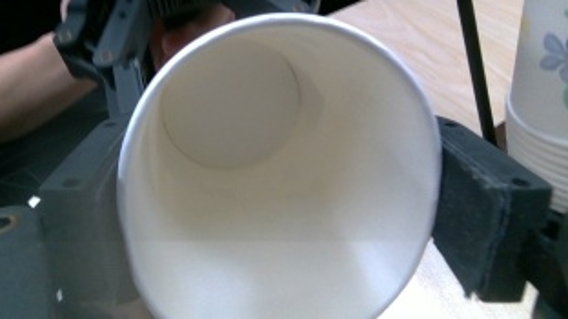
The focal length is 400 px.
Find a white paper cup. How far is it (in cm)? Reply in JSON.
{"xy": [281, 159], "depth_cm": 14.1}
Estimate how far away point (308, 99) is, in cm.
12.9
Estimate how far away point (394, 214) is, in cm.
9.0
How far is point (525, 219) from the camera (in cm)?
6.5
